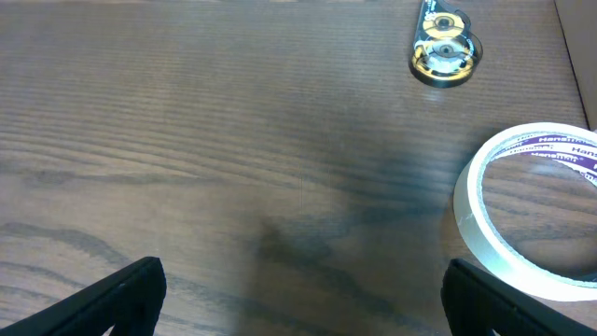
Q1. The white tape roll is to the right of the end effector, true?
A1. yes

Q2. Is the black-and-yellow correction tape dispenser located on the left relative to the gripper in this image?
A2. no

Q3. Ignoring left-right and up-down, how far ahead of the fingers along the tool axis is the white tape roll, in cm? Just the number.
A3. 8.6

